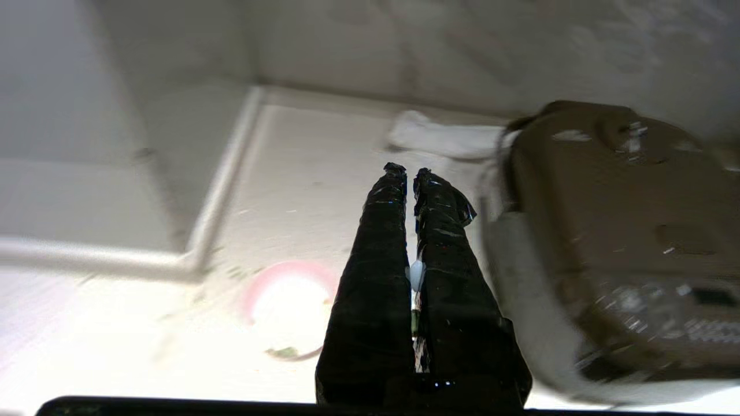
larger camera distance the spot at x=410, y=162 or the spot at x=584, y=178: spot at x=410, y=162
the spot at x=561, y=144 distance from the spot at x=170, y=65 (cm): 44.8
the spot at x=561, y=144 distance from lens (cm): 45.7
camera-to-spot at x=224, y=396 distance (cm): 40.7
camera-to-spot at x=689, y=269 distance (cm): 36.9
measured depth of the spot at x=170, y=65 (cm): 37.0
